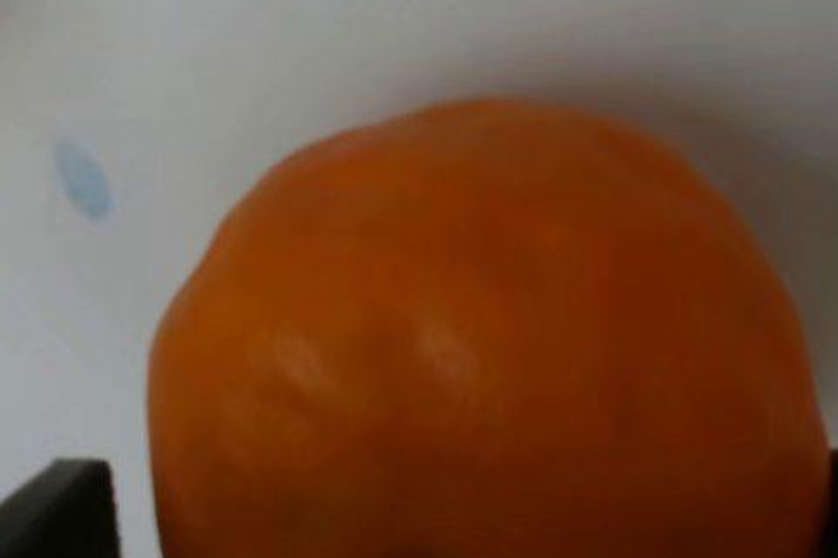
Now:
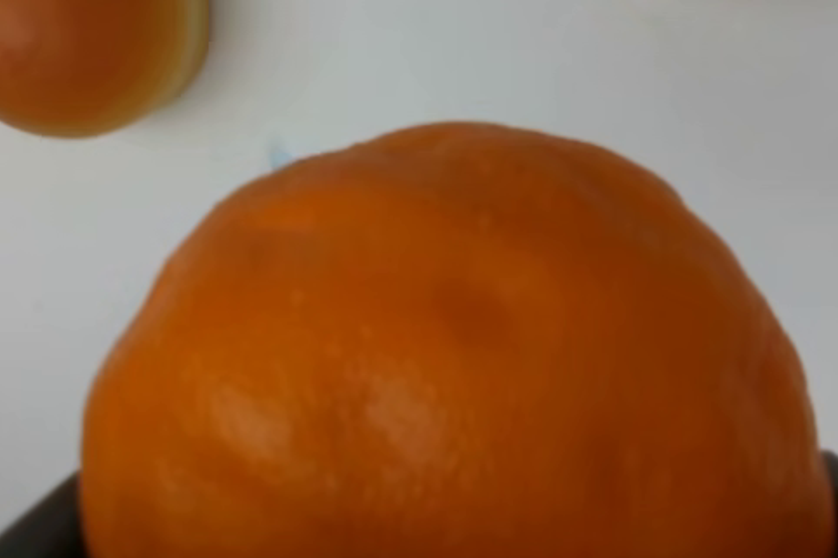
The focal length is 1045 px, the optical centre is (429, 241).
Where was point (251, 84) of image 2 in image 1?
[42, 13]
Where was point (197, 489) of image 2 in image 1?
moved
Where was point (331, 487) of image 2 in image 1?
moved
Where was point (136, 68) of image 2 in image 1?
out of view
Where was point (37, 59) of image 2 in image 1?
out of view
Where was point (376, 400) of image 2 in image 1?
moved
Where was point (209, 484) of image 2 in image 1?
moved
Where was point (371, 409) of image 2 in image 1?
moved
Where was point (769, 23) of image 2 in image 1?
out of view
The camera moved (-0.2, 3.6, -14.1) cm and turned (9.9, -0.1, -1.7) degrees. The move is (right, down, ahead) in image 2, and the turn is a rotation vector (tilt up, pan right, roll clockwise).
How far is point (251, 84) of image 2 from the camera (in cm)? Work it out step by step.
Match in image 1: (42, 13)
Lens distortion: small
Without the rotation = (42, 13) rotated by (-9.9, 0.1, 1.7) degrees = (57, 186)
Disparity in x = 57 - 251 = -194 px
Pixels from centre = 57 - 429 = -372 px
Depth = (focal length × move right - pixels from centre × move ahead) / disparity = (1045 × (-0.2) - (-372) × (-14.1)) / (-194) = (-209 - 5245.2) / (-194) = -5454.2 / (-194) = 28.1 cm
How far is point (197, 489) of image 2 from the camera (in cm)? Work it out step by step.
Match in image 1: it moved, so can't triangulate
Depth by eye ≈ 8.4 cm
